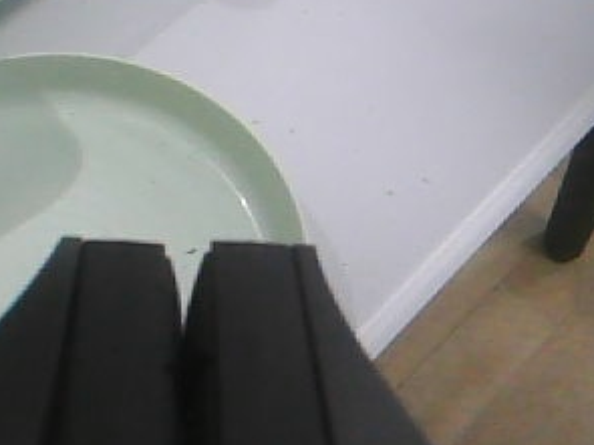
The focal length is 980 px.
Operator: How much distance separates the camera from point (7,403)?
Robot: roughly 81mm
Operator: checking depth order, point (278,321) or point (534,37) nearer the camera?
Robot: point (278,321)
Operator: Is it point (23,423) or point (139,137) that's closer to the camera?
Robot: point (23,423)
